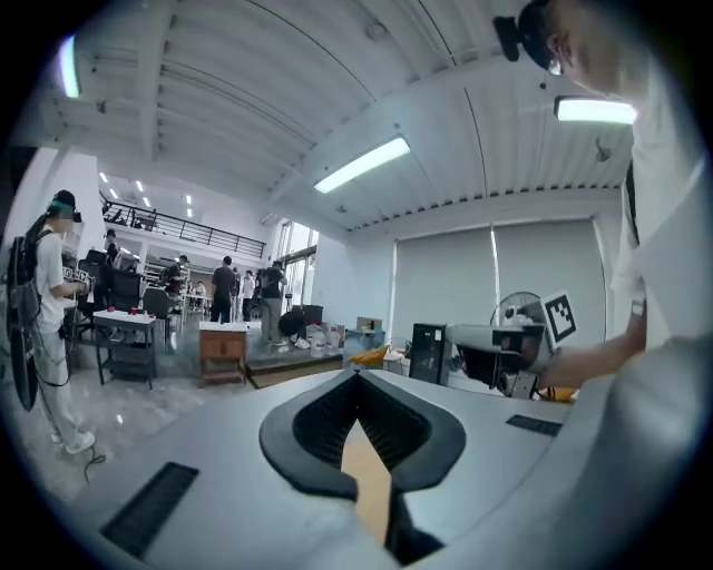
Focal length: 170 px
**Question:** Please give distance of pixel column 413, row 318 from pixel column 428, row 279.
A) 2 ft
B) 3 ft
C) 1 ft
D) 4 ft
**Answer:** B

**Question:** Please give distance of pixel column 407, row 287 from pixel column 402, row 334.
A) 6 ft
B) 2 ft
C) 3 ft
**Answer:** C

**Question:** Please give distance of pixel column 410, row 272 from pixel column 353, row 263.
A) 15 ft
B) 5 ft
C) 9 ft
**Answer:** B

**Question:** Estimate the distance from the camera to pixel column 407, row 287.
A) 11 ft
B) 23 ft
C) 16 ft
D) 33 ft
**Answer:** A

**Question:** Out of pixel column 413, row 318 and pixel column 353, row 263, which is closer in?
A) pixel column 353, row 263
B) pixel column 413, row 318
**Answer:** B

**Question:** Tell me which of pixel column 325, row 300 and pixel column 402, row 334 sits nearer to the lens.
A) pixel column 402, row 334
B) pixel column 325, row 300
**Answer:** A

**Question:** From this vantage point, how far off is pixel column 428, row 279?
A) 5 ft
B) 10 ft
**Answer:** B

**Question:** depth of pixel column 410, row 272
A) 11 ft
B) 4 ft
C) 2 ft
D) 7 ft
**Answer:** A

